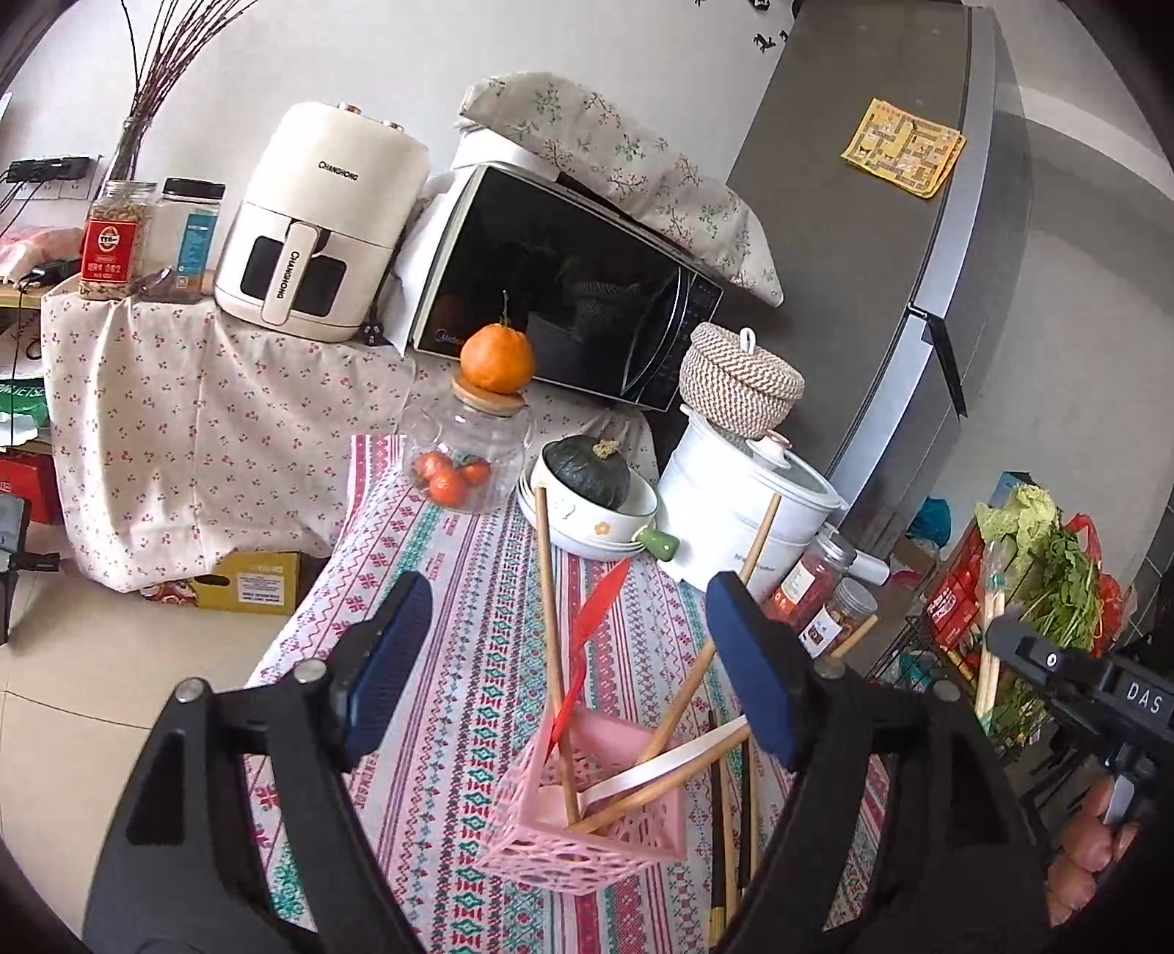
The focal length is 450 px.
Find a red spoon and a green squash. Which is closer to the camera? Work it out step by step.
Red spoon: pixel (593, 610), depth ≈ 18.5 cm
Green squash: pixel (585, 461), depth ≈ 48.7 cm
Comparison: 18.5 < 48.7
Closer to the camera: red spoon
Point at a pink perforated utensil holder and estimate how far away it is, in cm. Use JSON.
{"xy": [527, 849], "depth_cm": 14.6}
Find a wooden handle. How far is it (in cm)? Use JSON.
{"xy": [569, 780], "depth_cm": 18.3}
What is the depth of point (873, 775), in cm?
30.5
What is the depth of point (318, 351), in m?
0.498
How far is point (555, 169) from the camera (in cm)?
45.6
